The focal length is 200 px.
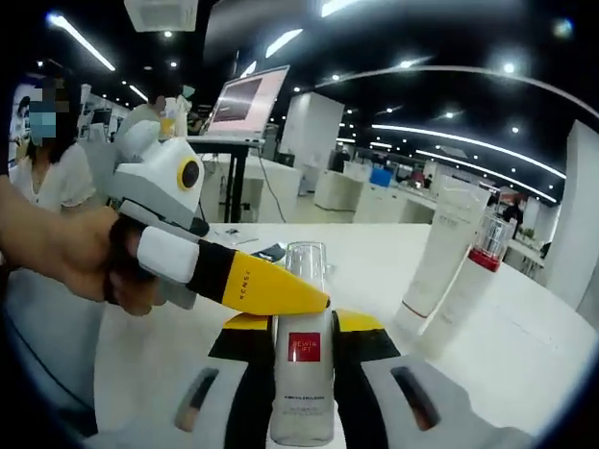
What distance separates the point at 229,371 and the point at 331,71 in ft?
14.081

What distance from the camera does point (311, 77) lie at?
349.9 centimetres

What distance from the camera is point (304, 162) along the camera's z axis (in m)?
4.425

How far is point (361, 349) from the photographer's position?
68mm

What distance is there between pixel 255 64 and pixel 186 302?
417.1 centimetres

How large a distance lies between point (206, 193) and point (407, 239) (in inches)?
61.96

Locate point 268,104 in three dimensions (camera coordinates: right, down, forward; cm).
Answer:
(-8.6, -32.8, 48.3)

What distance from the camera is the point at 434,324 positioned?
16.6 centimetres

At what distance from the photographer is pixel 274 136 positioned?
5.051m

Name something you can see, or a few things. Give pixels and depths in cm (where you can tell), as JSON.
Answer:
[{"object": "table", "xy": [550, 333]}, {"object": "white tube", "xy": [437, 254], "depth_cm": 17.7}, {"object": "clear red-label bottle", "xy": [303, 366]}]

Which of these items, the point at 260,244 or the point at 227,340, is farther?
the point at 260,244

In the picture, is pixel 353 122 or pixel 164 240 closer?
pixel 164 240

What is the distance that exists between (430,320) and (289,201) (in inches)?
78.47

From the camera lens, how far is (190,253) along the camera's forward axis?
0.290 ft

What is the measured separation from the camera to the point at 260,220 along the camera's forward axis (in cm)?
203.7

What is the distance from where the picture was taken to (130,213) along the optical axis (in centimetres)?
8.9

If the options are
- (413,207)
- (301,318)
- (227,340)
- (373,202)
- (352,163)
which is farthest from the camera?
(352,163)

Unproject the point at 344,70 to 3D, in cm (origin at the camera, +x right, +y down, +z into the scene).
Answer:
(81.4, -282.9, 288.9)
